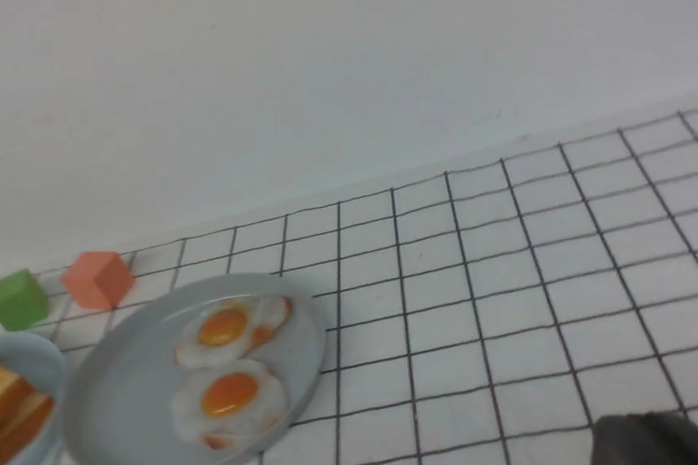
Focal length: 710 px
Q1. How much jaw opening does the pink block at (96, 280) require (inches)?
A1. 2.1

